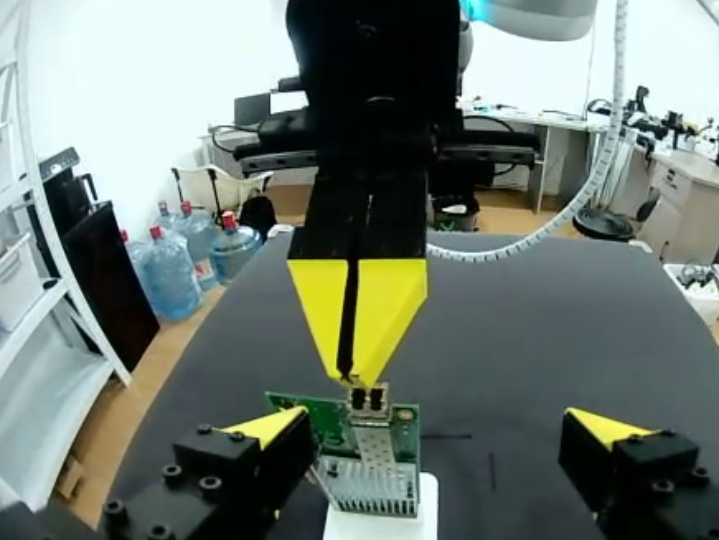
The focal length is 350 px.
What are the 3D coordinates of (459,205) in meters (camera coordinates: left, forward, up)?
(-0.586, 1.989, 0.390)

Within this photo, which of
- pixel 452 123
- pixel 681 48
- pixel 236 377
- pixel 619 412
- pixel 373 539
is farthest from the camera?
pixel 681 48

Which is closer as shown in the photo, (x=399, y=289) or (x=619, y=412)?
(x=399, y=289)

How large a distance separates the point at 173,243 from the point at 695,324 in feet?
6.216

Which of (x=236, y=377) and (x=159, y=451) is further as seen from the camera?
(x=236, y=377)

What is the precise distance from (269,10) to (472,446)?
332.9 cm

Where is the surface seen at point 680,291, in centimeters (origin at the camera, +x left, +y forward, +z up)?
(-48.3, 36.0, -2.7)

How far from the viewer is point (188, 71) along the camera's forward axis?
2.064 meters

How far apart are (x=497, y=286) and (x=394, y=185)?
0.337m

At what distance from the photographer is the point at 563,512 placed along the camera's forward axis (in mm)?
179

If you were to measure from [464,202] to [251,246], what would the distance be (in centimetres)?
126.0

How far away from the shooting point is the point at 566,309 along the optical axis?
37.1 cm

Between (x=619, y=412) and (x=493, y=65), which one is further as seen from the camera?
(x=493, y=65)

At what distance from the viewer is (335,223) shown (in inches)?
5.17

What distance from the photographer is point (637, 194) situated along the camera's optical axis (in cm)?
157.3

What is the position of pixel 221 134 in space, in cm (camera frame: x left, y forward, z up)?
(107.9, 234.1, 100.2)

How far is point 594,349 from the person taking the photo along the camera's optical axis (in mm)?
310

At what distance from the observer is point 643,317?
33.4 cm

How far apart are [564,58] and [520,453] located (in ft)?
9.410

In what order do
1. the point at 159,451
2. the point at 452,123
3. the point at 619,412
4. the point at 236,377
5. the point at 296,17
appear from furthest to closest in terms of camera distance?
the point at 236,377 > the point at 159,451 > the point at 619,412 > the point at 452,123 > the point at 296,17

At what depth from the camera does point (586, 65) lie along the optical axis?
1.930 metres

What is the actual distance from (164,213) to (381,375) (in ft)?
6.714

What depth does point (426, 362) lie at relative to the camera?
33.5cm
